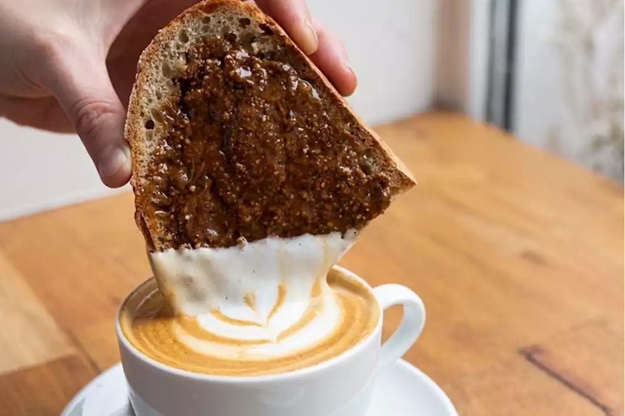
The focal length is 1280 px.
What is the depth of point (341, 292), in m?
0.50
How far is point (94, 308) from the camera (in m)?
0.64
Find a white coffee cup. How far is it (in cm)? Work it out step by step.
Pixel: (279, 389)
Opposite edges: (131, 402), (411, 345)
Apparent span = √((411 − 131)² + (402 − 345)²) = 286 px
Actual span ≈ 10.0 cm
Depth = focal length × actual span / apparent span = 1280 × 10.0 / 286 = 44.8 cm
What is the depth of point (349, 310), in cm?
48.3
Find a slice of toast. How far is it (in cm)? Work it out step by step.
Pixel: (248, 139)
Opposite edges: (138, 72), (379, 213)
Apparent span = √((379 − 138)² + (213 − 72)²) = 279 px
Actual span ≈ 10.3 cm
Depth = focal length × actual span / apparent span = 1280 × 10.3 / 279 = 47.3 cm
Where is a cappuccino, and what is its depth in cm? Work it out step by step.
Pixel: (251, 335)
Opposite edges: (129, 337), (379, 317)
Apparent span = √((379 − 129)² + (337 − 317)²) = 251 px
Actual span ≈ 9.2 cm
Depth = focal length × actual span / apparent span = 1280 × 9.2 / 251 = 46.9 cm
